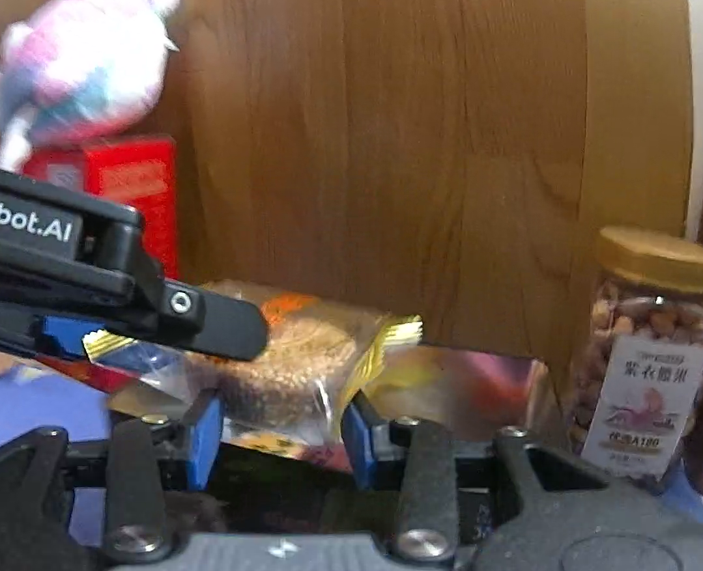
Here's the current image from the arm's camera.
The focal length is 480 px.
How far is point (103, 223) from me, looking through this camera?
I'd say 8.7 centimetres.
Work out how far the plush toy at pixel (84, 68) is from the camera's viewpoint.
It's 26.2 centimetres away.
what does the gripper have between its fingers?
it looks like a clear-wrapped round snack with gold edges is between the fingers.
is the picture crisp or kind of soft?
it's kind of soft and a bit blurry, especially on the toy at the top left.
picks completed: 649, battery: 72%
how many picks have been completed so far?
649 picks have been completed.
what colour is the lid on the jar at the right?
the jar's lid is gold.
